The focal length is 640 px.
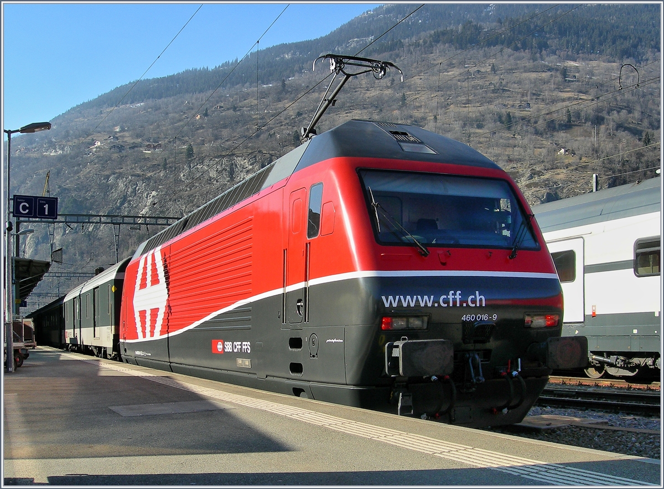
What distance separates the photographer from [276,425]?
5.91 m

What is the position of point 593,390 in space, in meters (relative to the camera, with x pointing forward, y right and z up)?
(11.89, 4.84, -2.70)

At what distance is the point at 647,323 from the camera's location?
39.8 ft

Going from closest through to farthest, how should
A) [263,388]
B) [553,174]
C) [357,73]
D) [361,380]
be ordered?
1. [361,380]
2. [263,388]
3. [357,73]
4. [553,174]

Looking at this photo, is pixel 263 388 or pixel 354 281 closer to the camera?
pixel 354 281

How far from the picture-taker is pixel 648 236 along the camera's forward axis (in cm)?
1217

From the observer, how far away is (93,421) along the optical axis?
6.67 metres

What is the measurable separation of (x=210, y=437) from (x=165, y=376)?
22.9 feet

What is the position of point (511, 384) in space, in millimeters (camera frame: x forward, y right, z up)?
(6809, 1898, -1478)

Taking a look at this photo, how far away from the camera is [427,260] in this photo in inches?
260

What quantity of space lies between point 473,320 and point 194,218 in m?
7.92

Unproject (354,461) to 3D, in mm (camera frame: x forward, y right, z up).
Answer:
(4523, 158, -1524)

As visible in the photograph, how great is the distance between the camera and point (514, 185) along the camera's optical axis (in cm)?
780

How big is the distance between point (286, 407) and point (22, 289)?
3821 cm

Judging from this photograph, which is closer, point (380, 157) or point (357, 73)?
point (380, 157)

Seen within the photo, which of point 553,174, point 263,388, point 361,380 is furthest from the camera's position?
point 553,174

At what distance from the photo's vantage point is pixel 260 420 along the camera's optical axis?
6.21 metres

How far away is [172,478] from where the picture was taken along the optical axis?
4.17 metres

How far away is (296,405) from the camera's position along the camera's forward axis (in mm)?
6934

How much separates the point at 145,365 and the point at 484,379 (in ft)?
38.8

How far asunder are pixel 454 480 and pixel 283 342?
3983 mm

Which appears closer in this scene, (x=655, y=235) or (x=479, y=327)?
(x=479, y=327)

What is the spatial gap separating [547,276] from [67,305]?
107 ft
